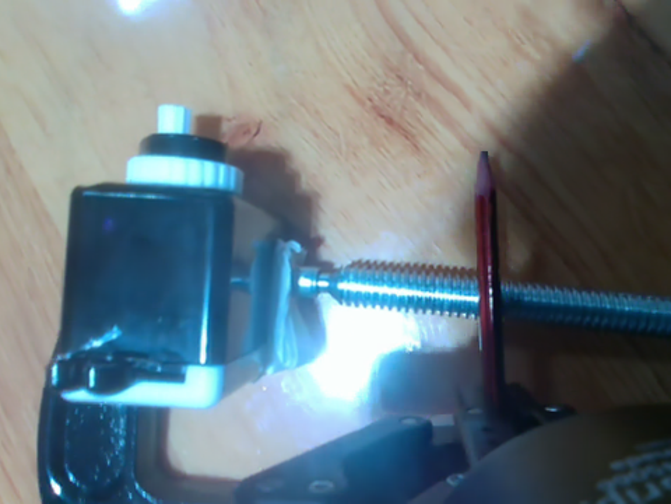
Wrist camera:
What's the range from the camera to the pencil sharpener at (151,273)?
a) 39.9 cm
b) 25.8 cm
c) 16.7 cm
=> c
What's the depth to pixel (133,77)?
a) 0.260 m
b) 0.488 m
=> a
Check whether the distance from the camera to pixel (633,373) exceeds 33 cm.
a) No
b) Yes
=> a
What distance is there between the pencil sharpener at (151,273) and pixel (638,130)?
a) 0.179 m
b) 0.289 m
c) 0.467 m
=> a
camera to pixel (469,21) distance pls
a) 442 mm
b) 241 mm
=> b
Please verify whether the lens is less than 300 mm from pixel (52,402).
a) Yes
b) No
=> a
